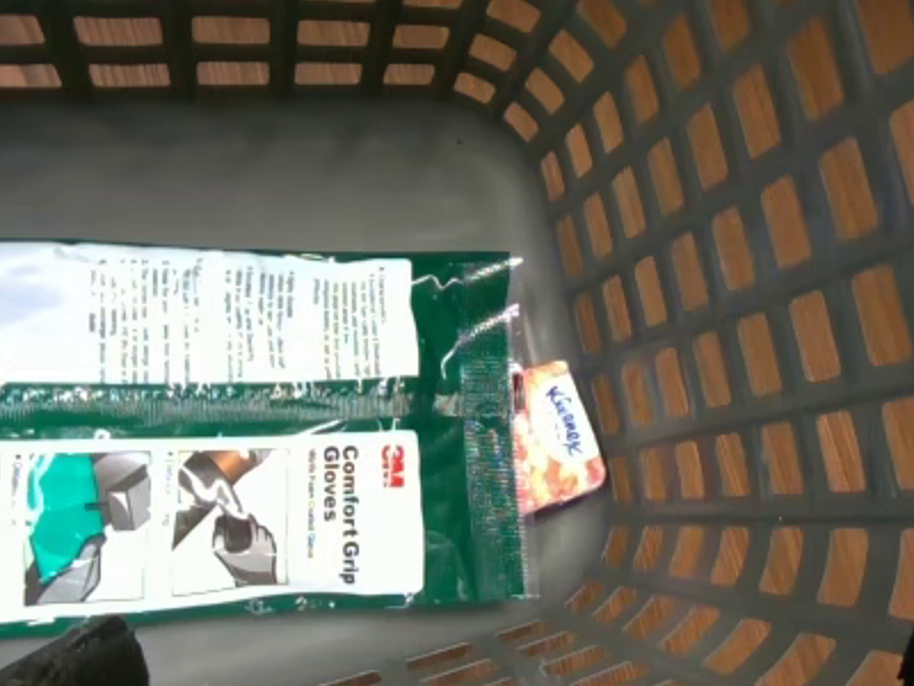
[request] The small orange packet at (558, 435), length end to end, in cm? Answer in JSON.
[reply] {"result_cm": 5.6}
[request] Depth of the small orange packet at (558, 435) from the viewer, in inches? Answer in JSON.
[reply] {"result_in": 11.7}
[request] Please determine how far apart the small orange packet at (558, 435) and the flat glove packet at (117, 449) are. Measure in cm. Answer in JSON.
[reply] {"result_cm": 15.9}
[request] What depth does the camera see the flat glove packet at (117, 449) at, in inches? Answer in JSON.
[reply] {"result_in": 10.0}
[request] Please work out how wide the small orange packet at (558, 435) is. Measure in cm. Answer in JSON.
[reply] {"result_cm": 3.2}
